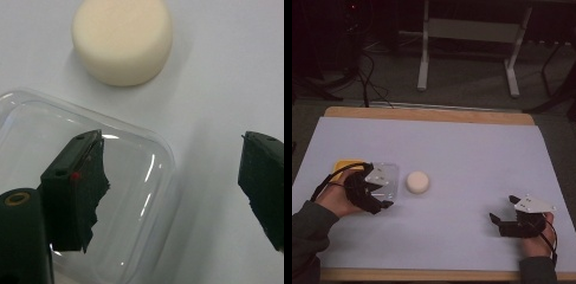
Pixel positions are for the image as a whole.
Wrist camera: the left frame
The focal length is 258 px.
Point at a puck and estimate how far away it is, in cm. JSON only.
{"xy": [122, 38], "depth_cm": 15.4}
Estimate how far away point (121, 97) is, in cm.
18.3
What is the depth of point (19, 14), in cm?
21.8
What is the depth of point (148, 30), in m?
0.154
